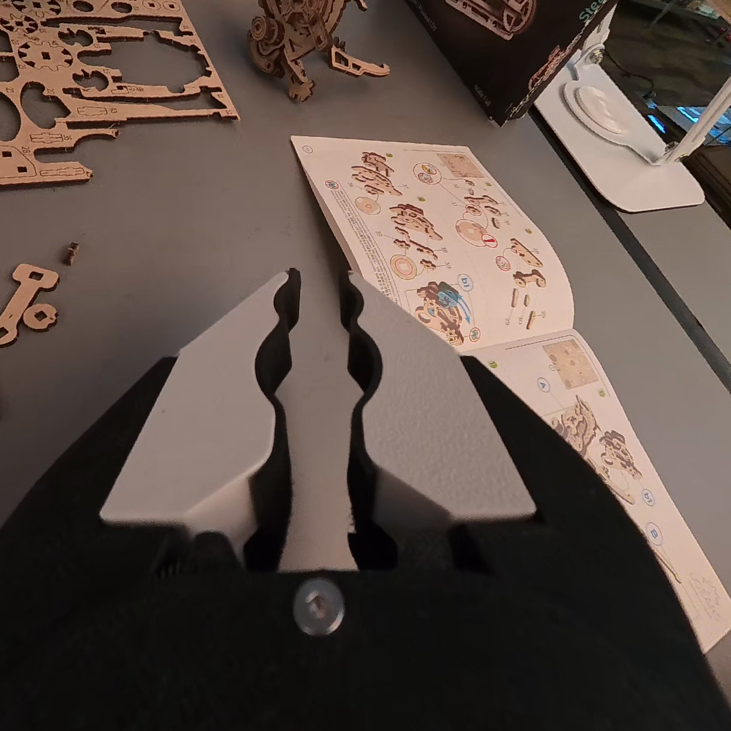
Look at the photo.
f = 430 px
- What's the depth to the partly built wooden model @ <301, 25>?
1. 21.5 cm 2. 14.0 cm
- 1.
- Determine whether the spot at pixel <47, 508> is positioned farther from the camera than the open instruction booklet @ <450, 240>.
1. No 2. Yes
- 1.
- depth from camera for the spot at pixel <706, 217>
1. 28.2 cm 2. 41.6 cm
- 2.
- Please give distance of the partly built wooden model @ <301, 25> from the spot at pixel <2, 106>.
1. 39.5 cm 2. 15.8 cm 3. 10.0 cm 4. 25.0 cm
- 2.
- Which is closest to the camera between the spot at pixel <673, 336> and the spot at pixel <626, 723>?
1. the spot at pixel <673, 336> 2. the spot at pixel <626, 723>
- 2.
